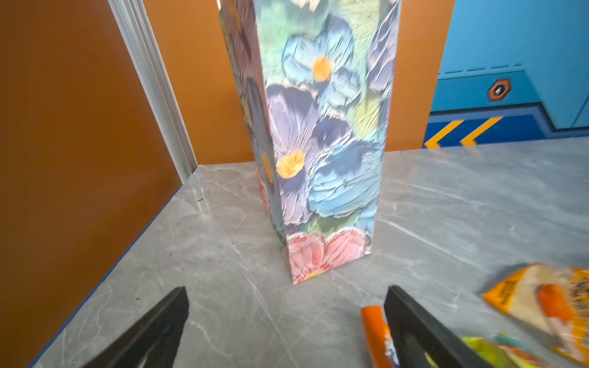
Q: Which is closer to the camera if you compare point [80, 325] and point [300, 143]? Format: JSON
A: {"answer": "point [300, 143]"}
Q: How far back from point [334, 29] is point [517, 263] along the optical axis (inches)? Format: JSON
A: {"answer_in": 4.1}
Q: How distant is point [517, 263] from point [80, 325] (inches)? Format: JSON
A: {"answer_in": 20.0}
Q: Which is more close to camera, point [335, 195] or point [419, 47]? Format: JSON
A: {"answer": "point [335, 195]"}
